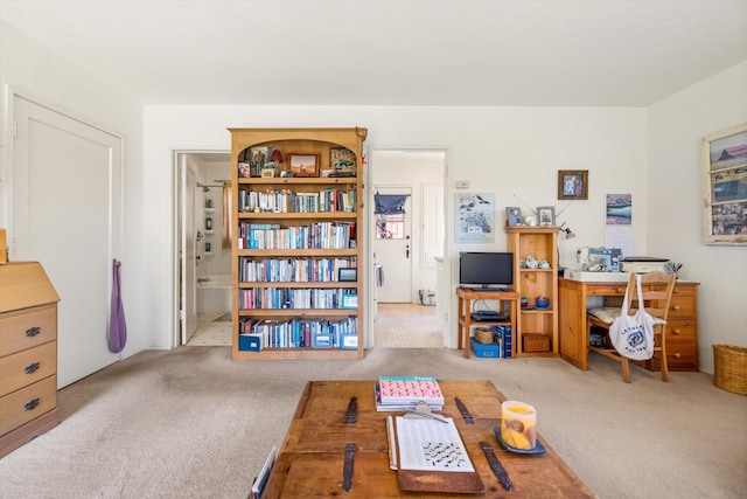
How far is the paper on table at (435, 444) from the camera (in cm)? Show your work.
Edge pixels: (399, 464), (472, 465)
True size ~ 22.5 cm
Apparent size = sqrt((472 - 399)**2 + (465 - 464)**2) = 73 px
Focal length ~ 340 px
Distance = focal length * true size / apparent size = 340 * 22.5 / 73 = 104.8 cm
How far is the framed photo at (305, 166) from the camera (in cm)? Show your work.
Edge pixels: (288, 165), (318, 165)
True size ~ 30.3 cm
Apparent size = 318 - 288 = 30 px
Distance = focal length * true size / apparent size = 340 * 30.3 / 30 = 343.4 cm
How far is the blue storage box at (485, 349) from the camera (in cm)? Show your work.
Edge pixels: (470, 346), (500, 353)
True size ~ 30.1 cm
Apparent size = sqrt((500 - 470)**2 + (353 - 346)**2) = 31 px
Distance = focal length * true size / apparent size = 340 * 30.1 / 31 = 330.1 cm
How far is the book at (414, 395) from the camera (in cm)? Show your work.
Edge pixels: (375, 394), (443, 394)
True size ~ 26.9 cm
Apparent size = 443 - 375 = 68 px
Distance = focal length * true size / apparent size = 340 * 26.9 / 68 = 134.5 cm
